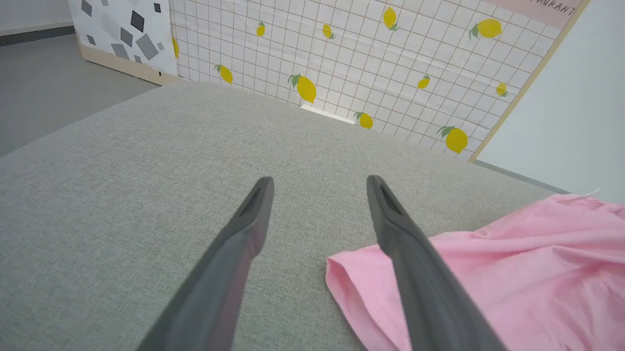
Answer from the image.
How far does the lemon-patterned panel @ (366, 58) lie from the point of view of this shot? Reply in plain English.

I'd say 31.0 in.

Report the point-to-point distance between the lemon-patterned panel @ (366, 58) and the garment @ (512, 273). Reply in plain English.

roughly 29.5 in

distance from pixel (166, 78) to pixel (246, 248)? Reply in plain English.

The distance is about 47.4 in.

Tell me the distance from the viewpoint to pixel (328, 54). Reply in plain English.

Roughly 31.9 in.

The garment @ (512, 273) is how far from the camera? Reply in plain English.

I'd say 7.2 in.

How far is pixel (248, 72) from where the picture was taken? Reply in plain English.

It's 36.2 in away.

